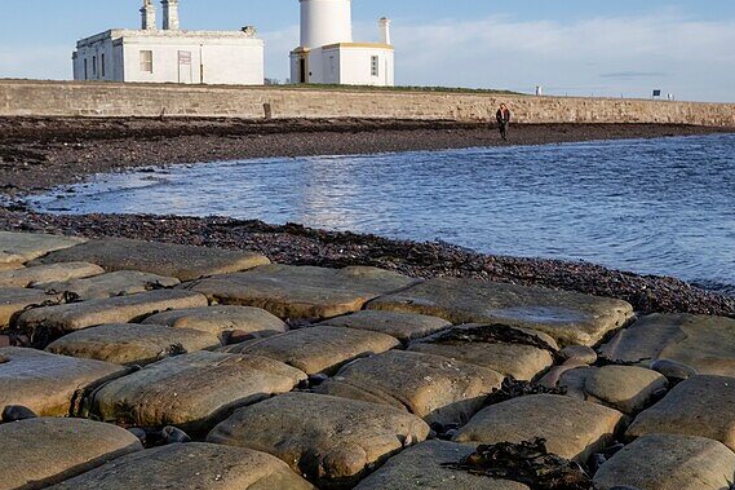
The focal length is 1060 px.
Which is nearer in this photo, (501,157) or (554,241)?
(554,241)

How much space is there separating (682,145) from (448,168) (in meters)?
23.7

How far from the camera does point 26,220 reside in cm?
1070

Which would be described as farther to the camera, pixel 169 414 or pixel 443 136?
pixel 443 136

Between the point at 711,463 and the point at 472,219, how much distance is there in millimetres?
11828

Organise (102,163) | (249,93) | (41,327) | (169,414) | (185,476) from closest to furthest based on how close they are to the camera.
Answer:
1. (185,476)
2. (169,414)
3. (41,327)
4. (102,163)
5. (249,93)

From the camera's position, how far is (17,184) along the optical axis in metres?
16.6

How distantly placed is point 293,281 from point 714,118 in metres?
65.8

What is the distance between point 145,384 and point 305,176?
18438mm

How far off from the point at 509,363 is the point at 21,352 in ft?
6.66

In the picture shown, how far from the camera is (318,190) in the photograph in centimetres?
1885

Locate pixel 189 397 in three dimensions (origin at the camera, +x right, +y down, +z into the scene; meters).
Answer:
(-0.62, 0.53, 3.64)

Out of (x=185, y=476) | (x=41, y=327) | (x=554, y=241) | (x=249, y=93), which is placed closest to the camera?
(x=185, y=476)

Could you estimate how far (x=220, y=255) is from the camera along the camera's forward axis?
6901mm

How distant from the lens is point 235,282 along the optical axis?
19.7 ft

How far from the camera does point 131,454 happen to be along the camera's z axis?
3069 millimetres

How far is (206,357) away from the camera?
413 centimetres

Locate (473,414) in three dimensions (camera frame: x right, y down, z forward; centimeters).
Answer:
(39, 62, 388)

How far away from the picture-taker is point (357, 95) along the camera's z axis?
150 feet

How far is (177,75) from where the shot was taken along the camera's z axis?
46650mm

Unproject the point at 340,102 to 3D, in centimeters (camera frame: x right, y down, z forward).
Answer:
(-116, -593, 4490)

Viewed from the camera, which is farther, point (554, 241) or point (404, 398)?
point (554, 241)

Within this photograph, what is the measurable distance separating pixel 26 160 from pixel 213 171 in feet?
12.7
